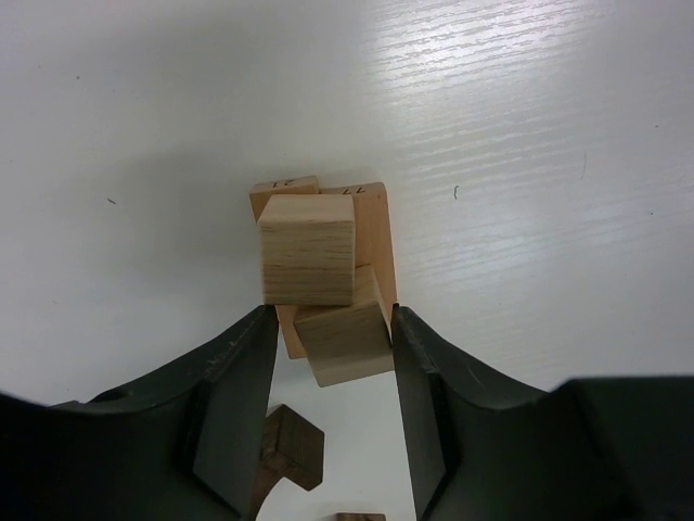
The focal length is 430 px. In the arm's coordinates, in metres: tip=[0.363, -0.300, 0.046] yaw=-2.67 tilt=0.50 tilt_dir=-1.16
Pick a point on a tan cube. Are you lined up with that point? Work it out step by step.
Tan cube: at (307, 230)
Going straight down, the gripper lands at: (331, 314)
Offset right in the picture ≈ -0.007 m
Offset up in the picture ≈ 0.035 m
Picture right, in the arm's axes = (cos(yaw), sin(yaw)) = (cos(-2.67), sin(-2.67)) = (-0.891, -0.454)
Picture up, in the arm's axes = (-sin(yaw), cos(yaw)) = (0.454, -0.891)
Move = offset right × picture right + offset up × picture up = -0.007 × (-0.891, -0.454) + 0.035 × (0.454, -0.891) = (0.022, -0.028) m
Target = tip + move = (0.363, -0.300) + (0.022, -0.028) = (0.385, -0.328) m
Distance to move = √(0.022² + (-0.028)²) = 0.036 m
Lined up (within 0.02 m)? 0.036 ≥ 0.02, so no
